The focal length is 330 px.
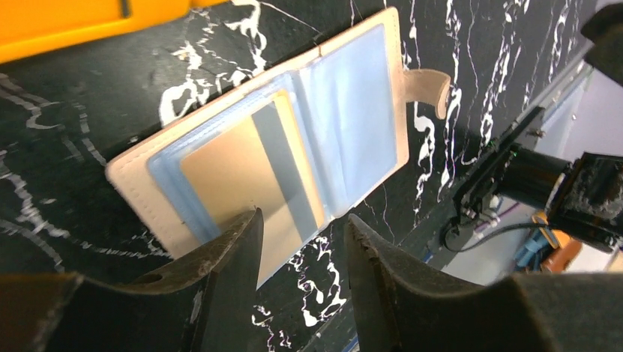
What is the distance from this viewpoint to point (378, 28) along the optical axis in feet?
0.556

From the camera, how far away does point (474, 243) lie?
0.451 meters

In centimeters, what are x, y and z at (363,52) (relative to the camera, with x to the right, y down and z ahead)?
(2.7, -6.4, 16.8)

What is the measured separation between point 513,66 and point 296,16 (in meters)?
0.274

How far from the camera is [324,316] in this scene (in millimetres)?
255

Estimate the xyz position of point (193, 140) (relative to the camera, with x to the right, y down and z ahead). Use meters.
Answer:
(-0.046, -0.014, 0.125)

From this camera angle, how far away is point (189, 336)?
0.060 meters

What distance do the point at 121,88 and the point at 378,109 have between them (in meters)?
0.136

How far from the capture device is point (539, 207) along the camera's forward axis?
36.0 centimetres

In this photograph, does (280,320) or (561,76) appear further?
(561,76)

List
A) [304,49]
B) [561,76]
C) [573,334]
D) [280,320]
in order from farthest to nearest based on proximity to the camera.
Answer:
[561,76]
[280,320]
[304,49]
[573,334]

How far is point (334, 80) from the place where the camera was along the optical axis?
0.163 metres

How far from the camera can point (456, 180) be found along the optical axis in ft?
1.085

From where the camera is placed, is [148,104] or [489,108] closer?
[148,104]

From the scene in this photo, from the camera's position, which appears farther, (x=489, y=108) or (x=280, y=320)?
(x=489, y=108)

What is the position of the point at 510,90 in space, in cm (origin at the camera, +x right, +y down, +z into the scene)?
(20.7, -8.9, 33.7)

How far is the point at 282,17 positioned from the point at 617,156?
0.353m

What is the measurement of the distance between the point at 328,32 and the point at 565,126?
0.591 m

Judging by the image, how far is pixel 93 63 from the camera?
0.325 ft

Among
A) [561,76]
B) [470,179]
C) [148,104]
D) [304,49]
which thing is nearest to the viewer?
[148,104]

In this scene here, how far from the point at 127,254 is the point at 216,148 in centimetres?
5.6

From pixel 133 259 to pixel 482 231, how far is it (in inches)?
17.32

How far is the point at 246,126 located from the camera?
13.8 cm
